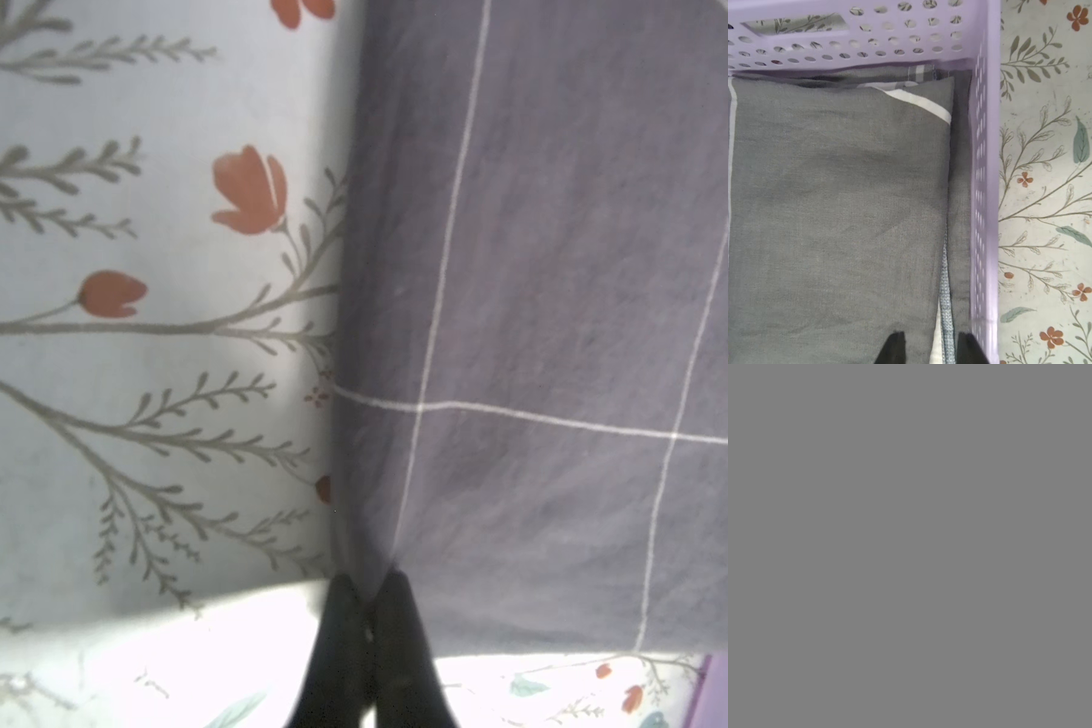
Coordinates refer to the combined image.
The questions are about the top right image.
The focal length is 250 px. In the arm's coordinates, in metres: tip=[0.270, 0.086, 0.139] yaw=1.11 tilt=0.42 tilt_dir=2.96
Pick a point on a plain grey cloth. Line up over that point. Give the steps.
Plain grey cloth: pixel (836, 217)
Where the gripper would land: (954, 259)
Offset right in the image ≈ -0.088 m
Offset up in the image ≈ 0.036 m
Image right, in the arm's axes = (cos(yaw), sin(yaw)) = (cos(1.11), sin(1.11)) = (0.445, 0.896)
Image up, in the arm's axes = (-sin(yaw), cos(yaw)) = (-0.896, 0.445)
Move = offset right · image right + offset up · image up = -0.088 · (0.445, 0.896) + 0.036 · (-0.896, 0.445) = (-0.071, -0.063) m
Target = tip + move = (0.270, 0.086) + (-0.071, -0.063) = (0.199, 0.023) m
Distance to move = √((-0.071)² + (-0.063)²) = 0.095 m
Lined up before the move (within 0.02 m)? 0.095 ≥ 0.02, so no
